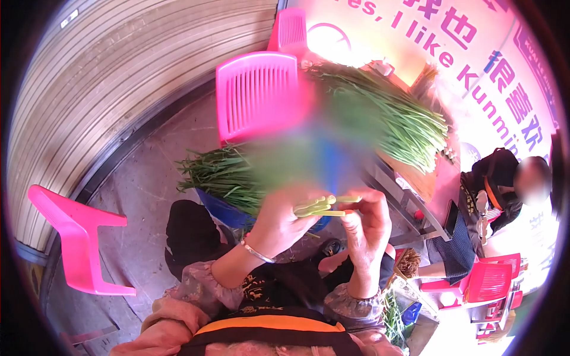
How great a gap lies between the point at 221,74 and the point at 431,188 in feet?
2.524

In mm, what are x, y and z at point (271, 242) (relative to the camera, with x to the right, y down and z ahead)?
(-18, 84, 220)

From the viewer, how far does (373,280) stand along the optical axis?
225mm

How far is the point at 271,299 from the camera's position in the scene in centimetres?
38.7

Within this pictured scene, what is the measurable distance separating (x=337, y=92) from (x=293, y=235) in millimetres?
486

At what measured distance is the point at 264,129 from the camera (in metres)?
0.634

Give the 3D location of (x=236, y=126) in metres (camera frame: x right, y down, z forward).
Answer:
(-0.173, -0.179, 0.624)

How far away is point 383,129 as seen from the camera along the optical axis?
0.508 m

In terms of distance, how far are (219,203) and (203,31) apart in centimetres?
94.7

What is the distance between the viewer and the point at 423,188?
0.484 metres

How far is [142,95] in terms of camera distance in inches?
27.78

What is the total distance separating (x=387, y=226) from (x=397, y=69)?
110.2 centimetres

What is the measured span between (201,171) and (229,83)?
28.7 cm

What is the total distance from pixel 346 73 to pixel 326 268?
76.8 centimetres

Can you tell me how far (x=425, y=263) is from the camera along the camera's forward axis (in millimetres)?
846

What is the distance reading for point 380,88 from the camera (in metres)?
0.502

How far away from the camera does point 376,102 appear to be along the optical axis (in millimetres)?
472

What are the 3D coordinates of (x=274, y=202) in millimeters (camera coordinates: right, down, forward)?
(-13, 33, 224)
